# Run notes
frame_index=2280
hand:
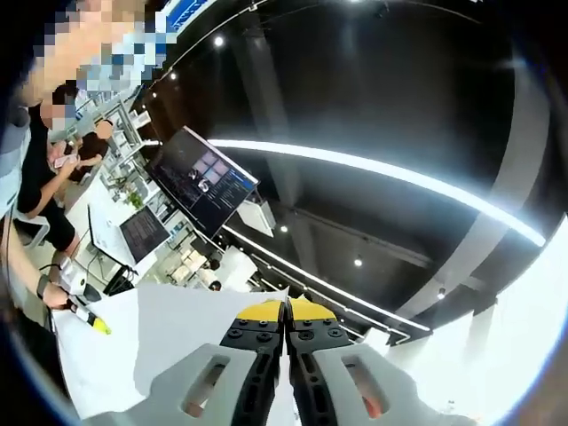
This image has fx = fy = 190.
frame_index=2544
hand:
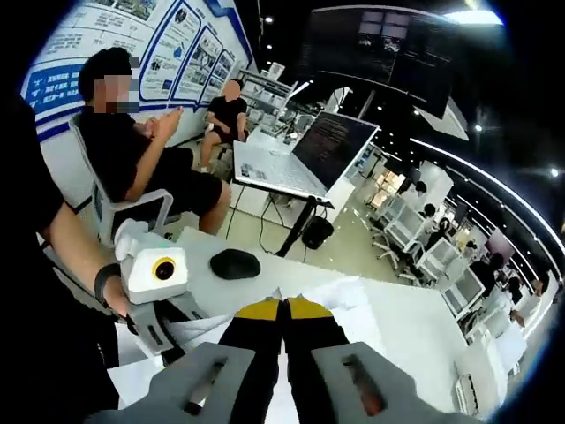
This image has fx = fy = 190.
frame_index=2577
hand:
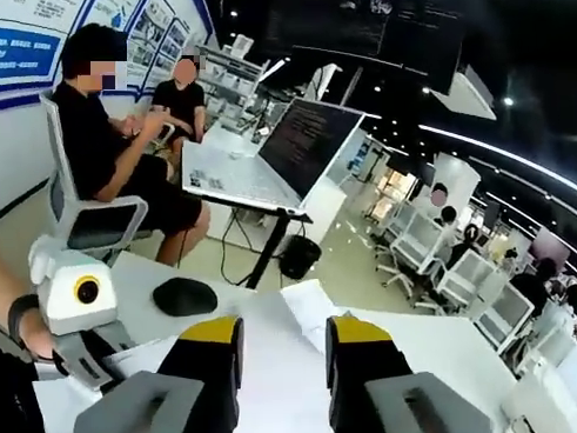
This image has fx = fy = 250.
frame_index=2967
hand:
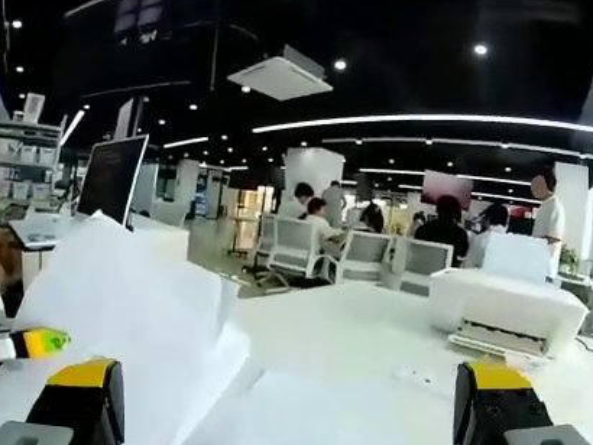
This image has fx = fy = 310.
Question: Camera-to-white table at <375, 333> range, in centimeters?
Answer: 66 cm.

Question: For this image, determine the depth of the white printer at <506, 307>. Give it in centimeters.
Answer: 57 cm.

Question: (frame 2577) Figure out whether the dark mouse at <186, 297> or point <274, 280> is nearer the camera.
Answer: The dark mouse at <186, 297>.

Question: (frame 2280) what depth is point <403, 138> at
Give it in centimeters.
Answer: 157 cm.

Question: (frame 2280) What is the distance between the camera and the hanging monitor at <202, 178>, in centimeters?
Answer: 83 cm.

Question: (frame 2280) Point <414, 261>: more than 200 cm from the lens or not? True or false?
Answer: True.

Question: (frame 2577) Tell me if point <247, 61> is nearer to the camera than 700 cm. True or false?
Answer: True.

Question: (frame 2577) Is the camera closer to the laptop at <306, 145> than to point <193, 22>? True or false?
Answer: True.

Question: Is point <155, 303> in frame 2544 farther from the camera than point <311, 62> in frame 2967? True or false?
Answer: False.

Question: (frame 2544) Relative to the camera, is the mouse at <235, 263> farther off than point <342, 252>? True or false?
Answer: False.

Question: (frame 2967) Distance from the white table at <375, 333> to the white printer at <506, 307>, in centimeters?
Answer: 33 cm.

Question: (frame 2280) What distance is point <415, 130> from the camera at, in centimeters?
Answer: 142 cm.

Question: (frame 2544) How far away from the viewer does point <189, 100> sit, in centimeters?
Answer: 217 cm.

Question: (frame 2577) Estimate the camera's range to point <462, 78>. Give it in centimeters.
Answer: 190 cm.

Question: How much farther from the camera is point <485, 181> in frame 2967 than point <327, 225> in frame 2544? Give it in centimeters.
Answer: 320 cm.

